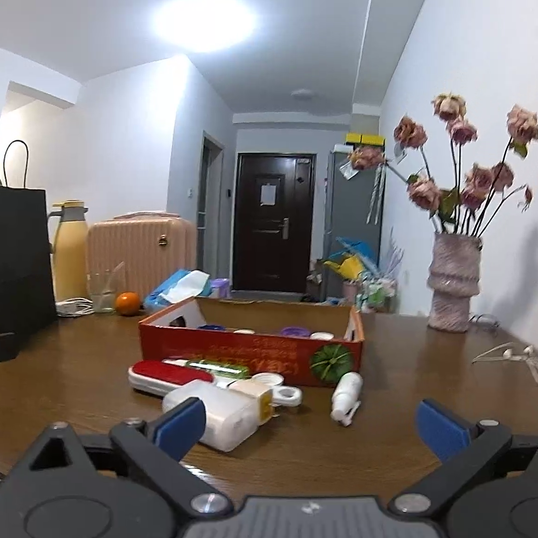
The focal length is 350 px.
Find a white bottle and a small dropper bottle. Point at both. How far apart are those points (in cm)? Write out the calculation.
White bottle: at (218, 415), depth ≈ 31.3 cm
Small dropper bottle: at (347, 396), depth ≈ 40.0 cm
Gap across the image ≈ 13.0 cm
Depth gap = 40.0 - 31.3 = 8.7 cm
Straight-line distance = √(gap across the image² + depth gap²) = √(13.0² + 8.7²) = 15.6 cm
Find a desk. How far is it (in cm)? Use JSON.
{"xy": [404, 356], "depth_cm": 61.8}
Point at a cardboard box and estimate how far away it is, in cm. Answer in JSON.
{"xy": [255, 351], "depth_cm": 46.2}
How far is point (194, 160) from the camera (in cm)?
326.9
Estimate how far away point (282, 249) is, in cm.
505.2
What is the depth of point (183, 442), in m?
0.10
